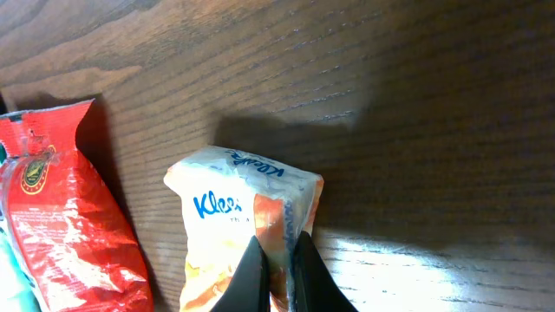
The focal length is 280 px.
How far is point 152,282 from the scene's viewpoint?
6.97 inches

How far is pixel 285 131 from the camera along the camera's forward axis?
3.91 inches

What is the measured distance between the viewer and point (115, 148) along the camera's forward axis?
0.154 metres

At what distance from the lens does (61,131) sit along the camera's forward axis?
0.148 metres

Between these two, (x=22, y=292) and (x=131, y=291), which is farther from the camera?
(x=22, y=292)

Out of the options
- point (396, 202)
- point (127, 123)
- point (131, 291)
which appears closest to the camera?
point (396, 202)

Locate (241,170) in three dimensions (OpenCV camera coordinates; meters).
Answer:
(-0.011, 0.005, 0.096)

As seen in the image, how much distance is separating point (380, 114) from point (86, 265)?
171 mm

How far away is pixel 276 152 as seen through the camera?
4.09 inches

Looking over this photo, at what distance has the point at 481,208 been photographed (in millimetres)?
76

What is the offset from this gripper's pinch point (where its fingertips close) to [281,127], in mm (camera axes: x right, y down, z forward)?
(3, -44, 5)

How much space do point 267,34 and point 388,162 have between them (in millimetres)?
56

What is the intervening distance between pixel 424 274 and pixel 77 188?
15.9 centimetres

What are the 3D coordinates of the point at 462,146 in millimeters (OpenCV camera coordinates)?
(50, -2, 74)

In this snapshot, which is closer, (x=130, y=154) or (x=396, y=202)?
(x=396, y=202)

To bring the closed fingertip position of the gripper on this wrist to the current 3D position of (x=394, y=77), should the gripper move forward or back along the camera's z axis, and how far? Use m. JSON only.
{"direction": "back", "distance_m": 0.017}

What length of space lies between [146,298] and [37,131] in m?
0.118

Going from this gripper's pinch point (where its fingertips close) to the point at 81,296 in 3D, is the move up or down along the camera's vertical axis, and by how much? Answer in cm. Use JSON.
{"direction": "down", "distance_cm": 4.9}

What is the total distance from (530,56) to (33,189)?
0.679 feet

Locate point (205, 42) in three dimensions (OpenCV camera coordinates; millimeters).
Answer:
(-26, -42, 106)

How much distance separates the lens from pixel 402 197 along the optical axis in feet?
0.282

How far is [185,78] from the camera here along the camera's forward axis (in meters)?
0.116

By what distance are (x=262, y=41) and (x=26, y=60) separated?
0.175 metres

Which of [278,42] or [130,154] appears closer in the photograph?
[278,42]

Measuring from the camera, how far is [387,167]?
0.086 m

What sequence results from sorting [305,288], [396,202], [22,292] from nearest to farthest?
[305,288]
[396,202]
[22,292]

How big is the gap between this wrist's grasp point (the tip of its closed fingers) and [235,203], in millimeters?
23
